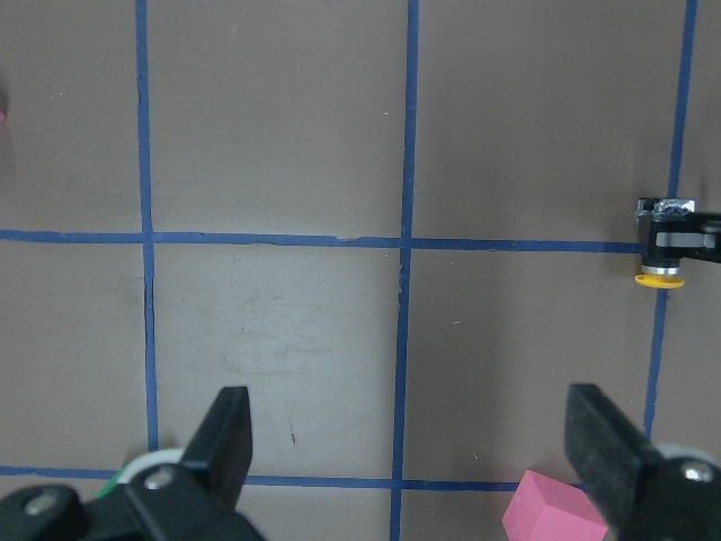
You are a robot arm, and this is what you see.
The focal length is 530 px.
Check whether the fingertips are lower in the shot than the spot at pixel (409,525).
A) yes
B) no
B

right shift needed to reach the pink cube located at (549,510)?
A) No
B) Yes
B

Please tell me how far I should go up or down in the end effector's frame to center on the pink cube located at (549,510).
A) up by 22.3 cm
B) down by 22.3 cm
B

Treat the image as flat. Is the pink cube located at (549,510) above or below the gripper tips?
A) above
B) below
B

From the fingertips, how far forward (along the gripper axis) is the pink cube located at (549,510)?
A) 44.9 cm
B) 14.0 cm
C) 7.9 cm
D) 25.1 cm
D

